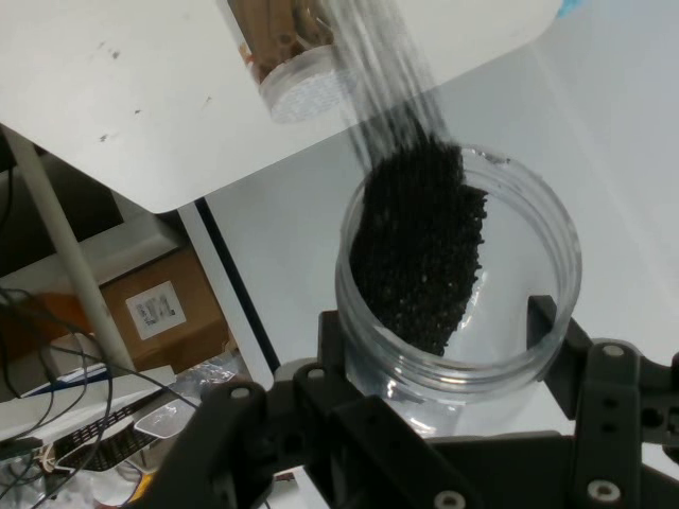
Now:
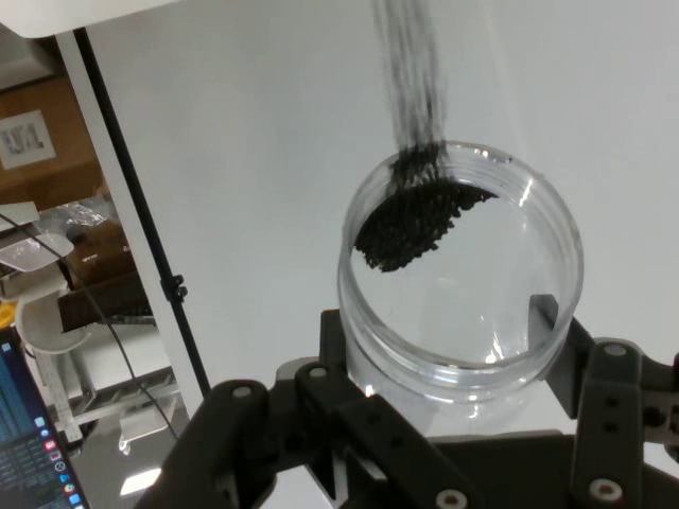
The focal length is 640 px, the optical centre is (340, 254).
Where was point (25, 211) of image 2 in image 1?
[164, 374]
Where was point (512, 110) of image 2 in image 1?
[622, 203]
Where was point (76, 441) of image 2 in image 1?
out of view
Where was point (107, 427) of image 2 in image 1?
out of view
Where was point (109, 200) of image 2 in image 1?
[236, 354]
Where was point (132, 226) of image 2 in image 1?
[260, 375]
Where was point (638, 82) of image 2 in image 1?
out of view
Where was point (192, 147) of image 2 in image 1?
[308, 291]
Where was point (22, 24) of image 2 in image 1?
[153, 202]
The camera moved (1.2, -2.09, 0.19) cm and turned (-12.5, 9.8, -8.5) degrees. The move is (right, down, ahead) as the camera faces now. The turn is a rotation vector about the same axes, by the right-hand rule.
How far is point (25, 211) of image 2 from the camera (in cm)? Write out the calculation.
Same point in image 1: (164, 374)
Lens distortion: small
Corrected for the turn = (164, 374) rotated by (12.5, -9.8, 8.5) degrees = (36, 199)
Shift in y = 199 − 211 = -12 px
Pixels from centre = 199 − 254 = -55 px
Depth = (focal length × move down − pixels from centre × move ahead) ÷ shift = (640 × (-2.09) − (-55) × 0.19) ÷ (-12) = (-1337.6 − (-10.45)) ÷ (-12) = -1327.15 ÷ (-12) = 110.6 cm
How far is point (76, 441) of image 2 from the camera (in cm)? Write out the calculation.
Same point in image 1: out of view, so can't triangulate
Depth ≈ 371.6 cm
